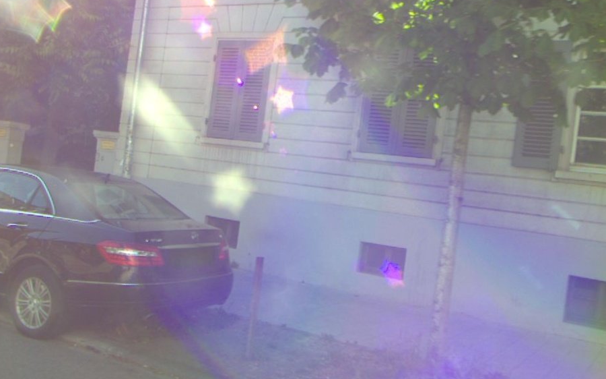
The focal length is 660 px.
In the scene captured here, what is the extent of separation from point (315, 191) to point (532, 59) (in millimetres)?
6132

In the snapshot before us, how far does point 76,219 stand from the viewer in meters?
5.83

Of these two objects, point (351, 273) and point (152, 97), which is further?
point (152, 97)

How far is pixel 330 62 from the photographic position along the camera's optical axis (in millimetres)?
5792

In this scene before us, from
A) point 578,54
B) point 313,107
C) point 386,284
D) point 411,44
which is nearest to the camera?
point 578,54

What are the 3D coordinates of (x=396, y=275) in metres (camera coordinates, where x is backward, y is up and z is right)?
(-10.01, -1.25, 1.41)

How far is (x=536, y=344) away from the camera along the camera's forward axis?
8.04m

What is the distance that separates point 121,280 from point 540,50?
369 centimetres

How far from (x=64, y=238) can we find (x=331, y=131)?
5.51 meters

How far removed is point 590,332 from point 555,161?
2164mm

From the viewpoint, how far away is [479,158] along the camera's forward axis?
368 inches

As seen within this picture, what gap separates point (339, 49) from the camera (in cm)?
559

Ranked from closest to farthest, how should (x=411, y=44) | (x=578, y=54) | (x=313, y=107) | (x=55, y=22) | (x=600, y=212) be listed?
(x=578, y=54)
(x=411, y=44)
(x=600, y=212)
(x=313, y=107)
(x=55, y=22)

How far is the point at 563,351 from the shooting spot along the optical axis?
25.7ft

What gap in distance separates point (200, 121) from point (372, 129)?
339cm

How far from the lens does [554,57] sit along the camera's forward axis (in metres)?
4.36

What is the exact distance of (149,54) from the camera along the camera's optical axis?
498 inches

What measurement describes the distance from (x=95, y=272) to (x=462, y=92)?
3.31 meters

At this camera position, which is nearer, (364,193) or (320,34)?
(320,34)

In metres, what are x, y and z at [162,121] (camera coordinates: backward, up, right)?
(-12.37, 1.22, -2.61)

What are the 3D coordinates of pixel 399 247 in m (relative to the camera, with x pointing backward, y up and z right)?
(-9.84, -0.82, 1.43)

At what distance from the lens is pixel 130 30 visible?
14.8 meters
